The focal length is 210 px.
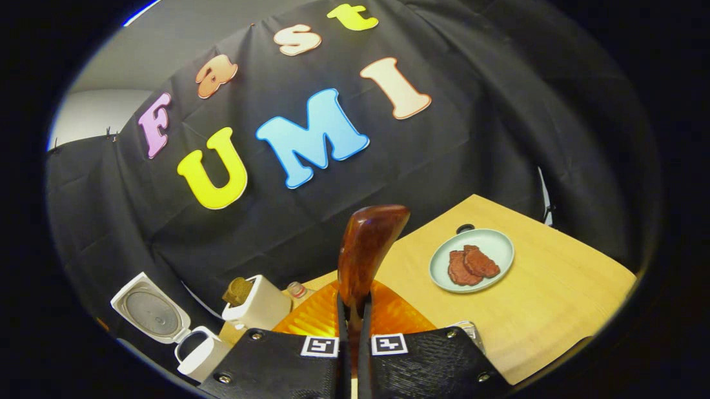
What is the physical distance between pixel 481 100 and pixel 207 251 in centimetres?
138.8

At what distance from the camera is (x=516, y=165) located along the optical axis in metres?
0.608

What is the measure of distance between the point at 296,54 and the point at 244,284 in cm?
95.8

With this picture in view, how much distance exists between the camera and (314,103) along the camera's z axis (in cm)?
66.0

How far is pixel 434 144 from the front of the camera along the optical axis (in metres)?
0.677

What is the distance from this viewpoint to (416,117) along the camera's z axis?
66.0cm

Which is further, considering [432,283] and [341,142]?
[341,142]

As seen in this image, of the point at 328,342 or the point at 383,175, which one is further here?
the point at 383,175

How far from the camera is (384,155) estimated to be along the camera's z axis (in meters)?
0.696

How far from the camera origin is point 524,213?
64.1cm

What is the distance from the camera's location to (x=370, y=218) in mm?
90

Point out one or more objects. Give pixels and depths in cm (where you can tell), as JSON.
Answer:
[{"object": "pale green plate", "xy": [502, 246], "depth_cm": 36.9}, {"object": "chopstick holder", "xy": [259, 307], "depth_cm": 45.1}, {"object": "desk", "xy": [557, 304]}, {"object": "rice cooker", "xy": [199, 356]}, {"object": "spoon", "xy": [366, 249], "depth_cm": 9.3}]

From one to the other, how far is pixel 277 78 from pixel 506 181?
1010mm

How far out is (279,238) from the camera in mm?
774

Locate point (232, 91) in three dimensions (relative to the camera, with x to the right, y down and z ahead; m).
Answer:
(-0.508, -0.505, 0.630)

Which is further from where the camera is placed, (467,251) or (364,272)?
(467,251)

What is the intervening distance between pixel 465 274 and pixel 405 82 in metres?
0.725

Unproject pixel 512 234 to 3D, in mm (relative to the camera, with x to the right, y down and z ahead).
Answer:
(392, 105, 395)
